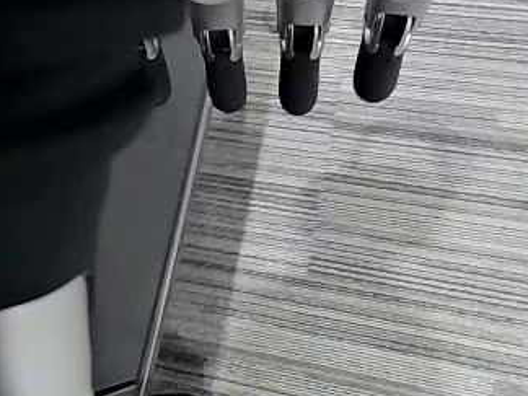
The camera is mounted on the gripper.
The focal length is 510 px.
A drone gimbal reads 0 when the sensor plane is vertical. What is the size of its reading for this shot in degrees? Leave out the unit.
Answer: 74
